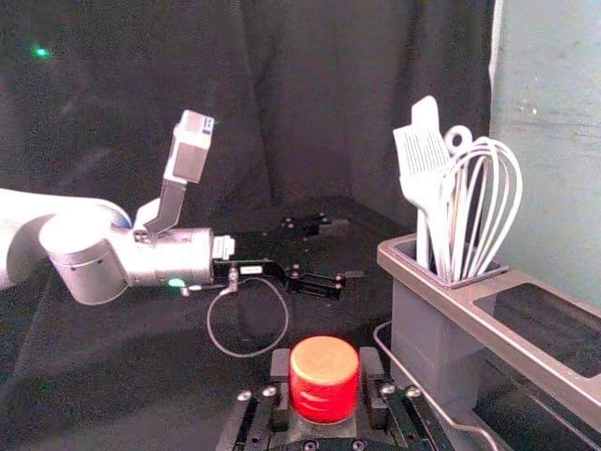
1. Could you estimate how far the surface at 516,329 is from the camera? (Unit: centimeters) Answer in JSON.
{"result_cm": 18.4}
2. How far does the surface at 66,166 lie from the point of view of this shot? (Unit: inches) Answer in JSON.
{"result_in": 27.3}
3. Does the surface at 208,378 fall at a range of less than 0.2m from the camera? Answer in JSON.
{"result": false}
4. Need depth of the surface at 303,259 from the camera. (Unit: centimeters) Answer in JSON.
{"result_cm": 36.7}
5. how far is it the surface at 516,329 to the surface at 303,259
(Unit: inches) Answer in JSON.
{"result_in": 8.3}
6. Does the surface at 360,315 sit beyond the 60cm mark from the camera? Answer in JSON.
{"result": false}
